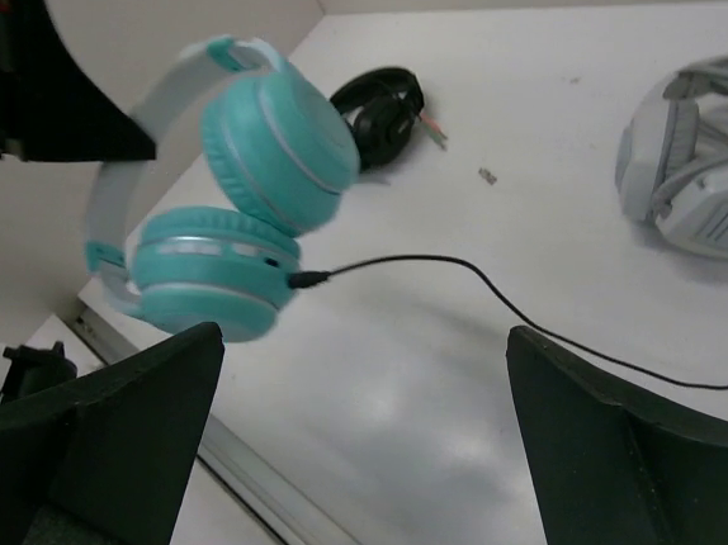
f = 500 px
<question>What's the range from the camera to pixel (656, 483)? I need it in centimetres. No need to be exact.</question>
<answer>7</answer>
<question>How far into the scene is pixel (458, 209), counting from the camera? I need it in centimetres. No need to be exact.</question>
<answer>55</answer>
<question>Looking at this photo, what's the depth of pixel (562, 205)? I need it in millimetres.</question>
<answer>495</answer>
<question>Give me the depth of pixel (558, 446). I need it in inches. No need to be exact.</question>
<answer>4</answer>
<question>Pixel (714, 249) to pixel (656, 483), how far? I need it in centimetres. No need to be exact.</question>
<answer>37</answer>
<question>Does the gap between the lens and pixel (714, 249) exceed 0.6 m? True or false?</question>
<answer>false</answer>
